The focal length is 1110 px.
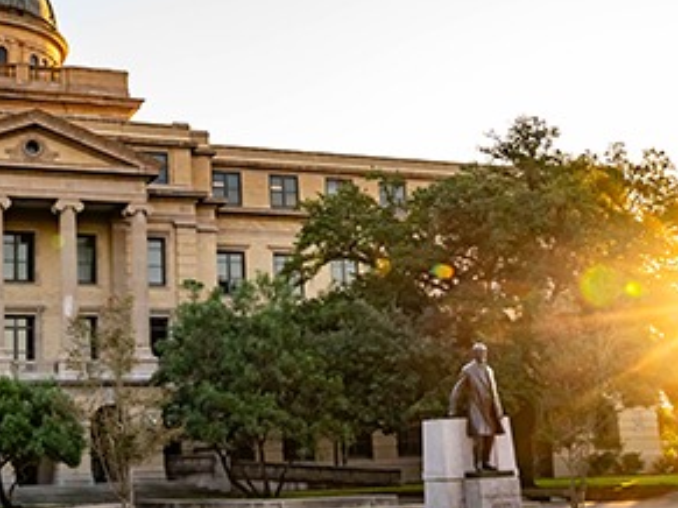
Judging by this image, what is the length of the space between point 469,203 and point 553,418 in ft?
39.1

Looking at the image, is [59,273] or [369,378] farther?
[59,273]

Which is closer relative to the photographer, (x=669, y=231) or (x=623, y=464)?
(x=669, y=231)

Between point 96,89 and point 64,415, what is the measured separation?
30.4m

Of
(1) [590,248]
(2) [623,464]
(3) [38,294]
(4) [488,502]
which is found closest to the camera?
(4) [488,502]

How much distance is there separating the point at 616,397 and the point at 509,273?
5.45 m

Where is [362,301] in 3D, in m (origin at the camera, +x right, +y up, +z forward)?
(0.79, -1.69, 39.69)

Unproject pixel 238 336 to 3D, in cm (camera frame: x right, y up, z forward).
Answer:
(-340, -279, 3738)

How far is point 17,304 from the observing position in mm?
50502

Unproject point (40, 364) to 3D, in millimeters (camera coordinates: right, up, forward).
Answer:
(-13034, -4860, 47573)

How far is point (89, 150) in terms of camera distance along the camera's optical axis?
50.5 meters

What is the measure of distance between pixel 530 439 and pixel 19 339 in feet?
76.9

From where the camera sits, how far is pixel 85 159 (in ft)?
166

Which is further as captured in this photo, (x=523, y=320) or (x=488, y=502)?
(x=523, y=320)

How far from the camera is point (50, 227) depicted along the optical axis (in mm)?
52364

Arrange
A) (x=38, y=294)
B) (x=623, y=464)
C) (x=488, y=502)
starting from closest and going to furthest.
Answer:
(x=488, y=502) → (x=38, y=294) → (x=623, y=464)

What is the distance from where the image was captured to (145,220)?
2053 inches

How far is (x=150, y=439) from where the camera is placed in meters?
22.1

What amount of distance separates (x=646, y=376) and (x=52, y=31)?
144 feet

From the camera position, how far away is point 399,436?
191ft

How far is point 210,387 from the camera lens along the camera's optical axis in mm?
36241

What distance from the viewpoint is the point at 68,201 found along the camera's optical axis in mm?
49764

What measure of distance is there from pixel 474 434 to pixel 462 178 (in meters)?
22.2
